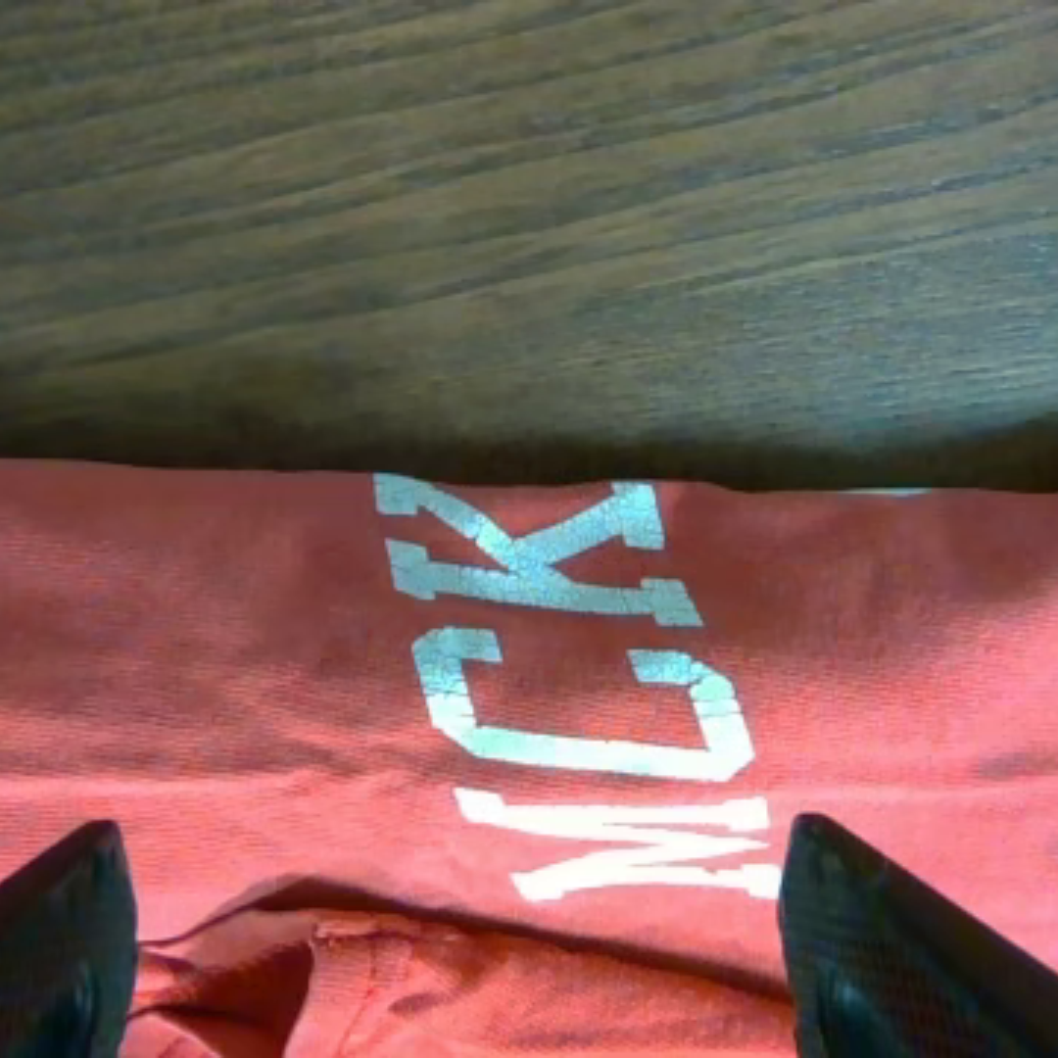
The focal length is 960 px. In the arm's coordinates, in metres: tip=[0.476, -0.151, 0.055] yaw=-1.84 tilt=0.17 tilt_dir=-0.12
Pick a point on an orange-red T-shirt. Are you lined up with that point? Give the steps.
Orange-red T-shirt: pixel (451, 721)
Spot straight below the gripper: (463, 733)
Offset right in the image ≈ -0.001 m
Offset up in the image ≈ 0.002 m
Image right, in the arm's axes = (cos(yaw), sin(yaw)) = (cos(-1.84), sin(-1.84)) = (-0.266, -0.964)
Image up, in the arm's axes = (-sin(yaw), cos(yaw)) = (0.964, -0.266)
Move = offset right × image right + offset up × image up = -0.001 × (-0.266, -0.964) + 0.002 × (0.964, -0.266) = (0.002, 0.000) m
Goal = tip + move = (0.476, -0.151) + (0.002, 0.000) = (0.478, -0.151) m
Length of the move = √(0.002² + 0.000²) = 0.002 m
Lined up (within 0.02 m)? 0.002 < 0.02, so yes
